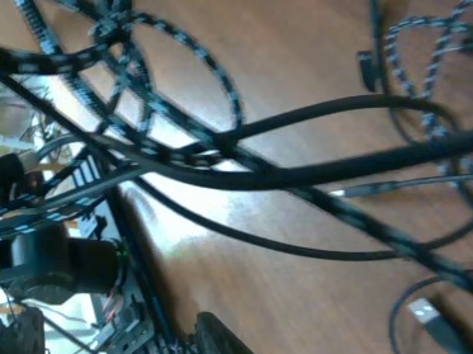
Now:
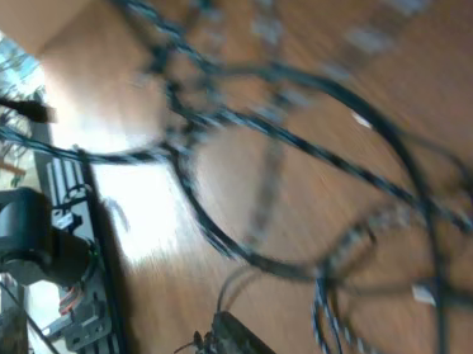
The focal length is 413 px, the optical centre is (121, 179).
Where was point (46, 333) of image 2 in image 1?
[94, 345]
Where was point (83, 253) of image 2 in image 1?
[110, 257]
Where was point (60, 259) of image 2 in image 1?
[84, 271]
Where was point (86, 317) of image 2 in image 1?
[128, 323]
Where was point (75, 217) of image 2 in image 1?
[99, 219]
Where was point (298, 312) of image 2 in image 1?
[346, 279]
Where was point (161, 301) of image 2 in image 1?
[200, 289]
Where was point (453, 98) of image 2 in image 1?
out of view
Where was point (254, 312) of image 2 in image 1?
[297, 287]
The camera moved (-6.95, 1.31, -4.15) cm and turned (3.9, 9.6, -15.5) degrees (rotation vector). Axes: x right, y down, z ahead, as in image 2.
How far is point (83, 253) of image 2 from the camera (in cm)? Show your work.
In image 1: (110, 257)
Lens distortion: small
With the camera's turn undone = (110, 257) rotated by (-3.9, -9.6, 15.5) degrees = (15, 273)
Disparity in x = 15 - 83 = -68 px
Pixels from centre = 15 - 121 = -106 px
Depth = (focal length × move right - pixels from centre × move ahead) / disparity = (413 × (-6.95) - (-106) × (-4.15)) / (-68) = (-2870.35 - 439.9) / (-68) = -3310.25 / (-68) = 48.7 cm
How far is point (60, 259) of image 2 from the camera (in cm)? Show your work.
In image 1: (84, 271)
Lens distortion: small
With the camera's turn undone = (84, 271) rotated by (-3.9, -9.6, 15.5) degrees = (-17, 281)
Disparity in x = -17 - 60 = -77 px
Pixels from centre = -17 - 121 = -138 px
Depth = (focal length × move right - pixels from centre × move ahead) / disparity = (413 × (-6.95) - (-138) × (-4.15)) / (-77) = (-2870.35 - 572.7) / (-77) = -3443.05 / (-77) = 44.7 cm
